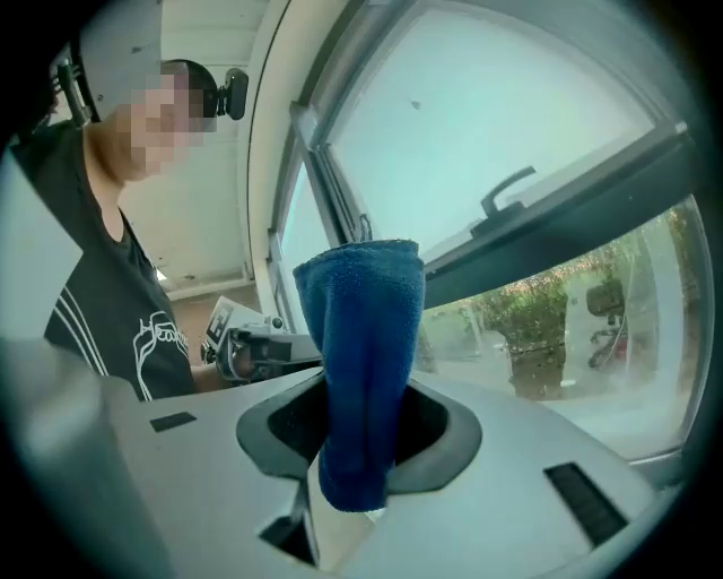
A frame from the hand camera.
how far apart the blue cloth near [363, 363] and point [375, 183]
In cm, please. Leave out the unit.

57.5

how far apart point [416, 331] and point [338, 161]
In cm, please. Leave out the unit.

77.2

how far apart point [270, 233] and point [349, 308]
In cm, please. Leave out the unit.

252.8

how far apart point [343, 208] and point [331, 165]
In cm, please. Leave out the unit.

22.8

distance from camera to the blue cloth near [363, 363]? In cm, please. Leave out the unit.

7.1

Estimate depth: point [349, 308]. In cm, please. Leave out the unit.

7.4

